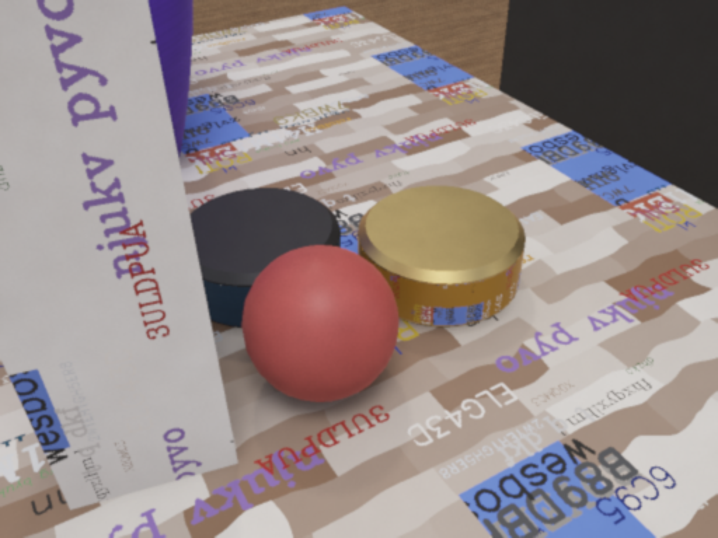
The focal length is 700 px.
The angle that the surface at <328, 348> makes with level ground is 64°.
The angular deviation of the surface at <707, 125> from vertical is 0°.
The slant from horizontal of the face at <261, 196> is 0°.
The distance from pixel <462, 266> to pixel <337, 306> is 8 cm.
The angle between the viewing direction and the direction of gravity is 52°.
